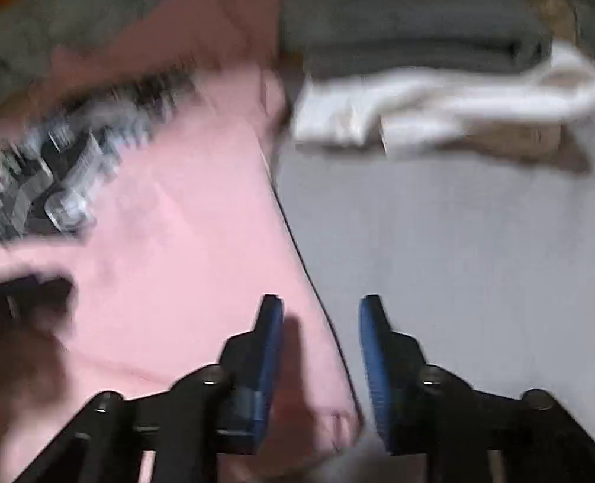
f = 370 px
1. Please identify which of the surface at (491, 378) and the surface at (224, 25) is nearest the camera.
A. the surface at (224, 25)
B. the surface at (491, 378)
B
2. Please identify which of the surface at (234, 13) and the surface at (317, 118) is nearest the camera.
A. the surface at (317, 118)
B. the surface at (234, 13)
A
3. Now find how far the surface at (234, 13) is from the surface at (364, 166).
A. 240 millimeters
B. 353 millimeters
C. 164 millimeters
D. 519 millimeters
B
